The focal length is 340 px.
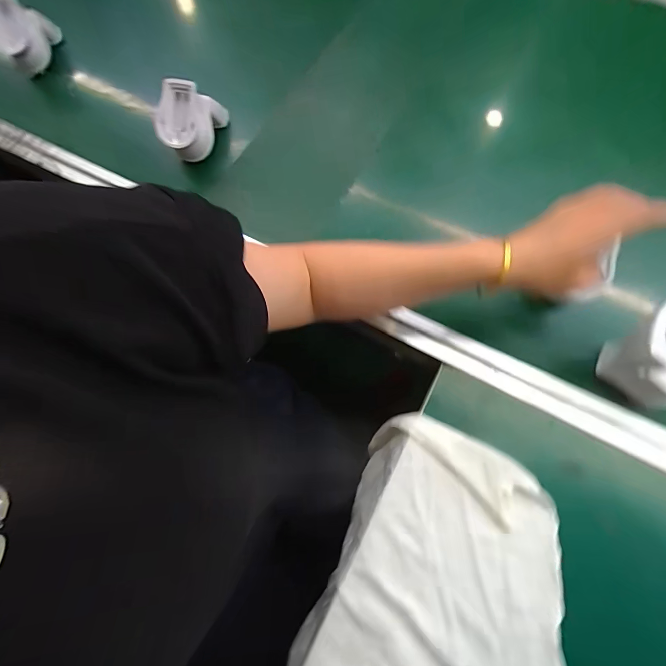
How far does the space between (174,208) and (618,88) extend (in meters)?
1.310

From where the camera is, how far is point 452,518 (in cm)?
36.8

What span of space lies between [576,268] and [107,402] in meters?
0.388

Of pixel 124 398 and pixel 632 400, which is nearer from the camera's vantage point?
pixel 124 398

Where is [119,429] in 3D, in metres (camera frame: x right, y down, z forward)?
(-0.124, 0.056, 0.200)

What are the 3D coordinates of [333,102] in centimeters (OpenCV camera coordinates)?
(0.2, -68.6, 102.2)

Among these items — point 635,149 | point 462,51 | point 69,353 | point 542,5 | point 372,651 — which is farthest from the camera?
point 635,149

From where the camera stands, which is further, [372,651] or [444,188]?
[444,188]

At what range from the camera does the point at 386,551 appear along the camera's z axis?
356mm

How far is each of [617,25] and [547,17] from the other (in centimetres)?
20.7

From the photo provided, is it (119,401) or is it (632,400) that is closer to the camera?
(119,401)

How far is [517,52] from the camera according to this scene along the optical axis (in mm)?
866

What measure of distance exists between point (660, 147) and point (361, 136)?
36.34 inches

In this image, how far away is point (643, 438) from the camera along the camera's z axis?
0.383 metres

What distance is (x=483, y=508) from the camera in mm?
367

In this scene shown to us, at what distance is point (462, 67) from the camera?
2.946ft

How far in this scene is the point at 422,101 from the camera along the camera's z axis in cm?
97.6

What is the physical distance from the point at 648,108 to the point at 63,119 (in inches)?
58.75

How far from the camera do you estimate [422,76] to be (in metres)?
0.914

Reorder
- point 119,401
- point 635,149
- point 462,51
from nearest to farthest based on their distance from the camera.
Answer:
point 119,401
point 462,51
point 635,149

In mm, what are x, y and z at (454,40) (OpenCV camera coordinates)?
(295, -708, 832)

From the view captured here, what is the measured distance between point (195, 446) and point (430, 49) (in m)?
1.023

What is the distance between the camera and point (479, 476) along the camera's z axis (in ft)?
1.223
